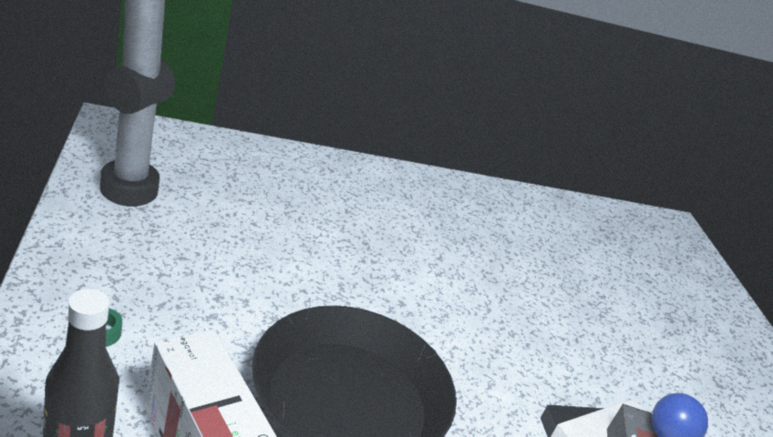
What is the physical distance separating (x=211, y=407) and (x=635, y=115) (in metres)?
3.713

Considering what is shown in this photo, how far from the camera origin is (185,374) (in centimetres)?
76.5

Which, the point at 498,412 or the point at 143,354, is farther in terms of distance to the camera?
the point at 498,412

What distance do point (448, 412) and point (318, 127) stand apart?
2.254 metres

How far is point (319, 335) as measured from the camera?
985 mm

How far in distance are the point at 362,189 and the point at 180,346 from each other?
1.902 feet

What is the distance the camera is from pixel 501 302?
3.826 feet

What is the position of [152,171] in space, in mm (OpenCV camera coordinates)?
(-338, -68, 1139)

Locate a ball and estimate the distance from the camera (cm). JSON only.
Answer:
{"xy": [679, 417], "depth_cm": 81.2}

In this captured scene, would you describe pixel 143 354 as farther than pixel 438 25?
No

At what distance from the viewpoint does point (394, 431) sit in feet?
2.966

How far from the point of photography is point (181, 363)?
77.5 cm

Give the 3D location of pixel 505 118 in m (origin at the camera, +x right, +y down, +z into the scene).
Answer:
(0.544, -0.456, 3.601)

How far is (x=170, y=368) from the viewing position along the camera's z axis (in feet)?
2.516

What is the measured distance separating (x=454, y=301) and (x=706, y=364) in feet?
1.297

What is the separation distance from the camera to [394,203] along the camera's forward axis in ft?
4.301

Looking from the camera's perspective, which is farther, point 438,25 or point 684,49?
point 684,49

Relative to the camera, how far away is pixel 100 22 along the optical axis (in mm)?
3298
